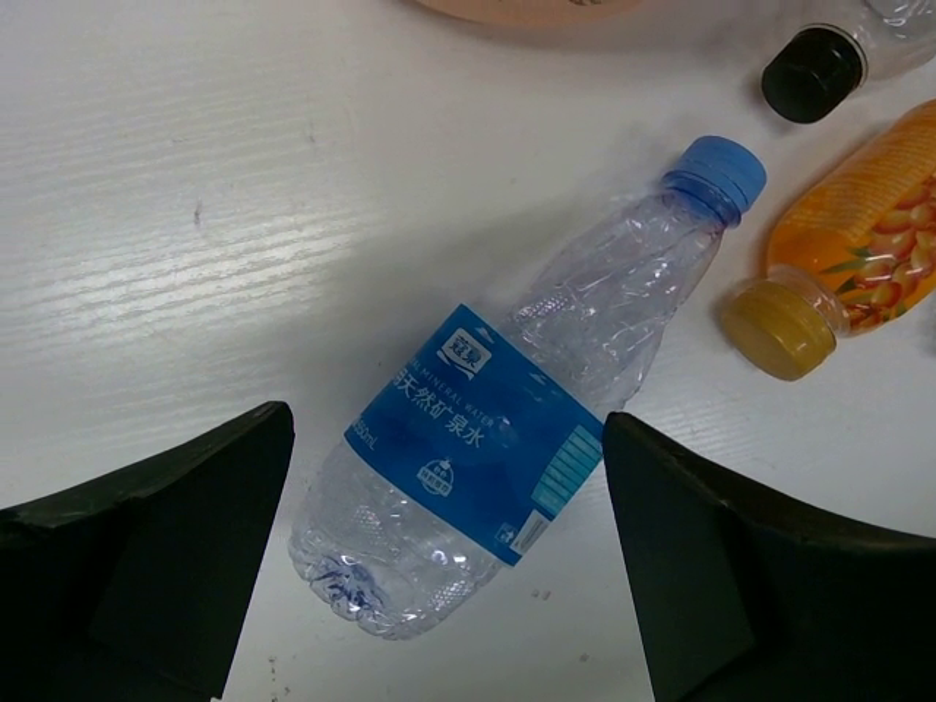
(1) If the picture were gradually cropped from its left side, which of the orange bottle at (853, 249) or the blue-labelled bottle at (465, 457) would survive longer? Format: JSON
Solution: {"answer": "the orange bottle"}
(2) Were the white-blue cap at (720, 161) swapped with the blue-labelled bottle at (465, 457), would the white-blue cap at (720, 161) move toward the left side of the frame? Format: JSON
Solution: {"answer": "yes"}
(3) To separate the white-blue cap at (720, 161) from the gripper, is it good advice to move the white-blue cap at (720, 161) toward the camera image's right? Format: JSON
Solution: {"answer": "yes"}
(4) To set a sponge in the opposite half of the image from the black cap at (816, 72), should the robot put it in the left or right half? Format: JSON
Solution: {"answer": "left"}
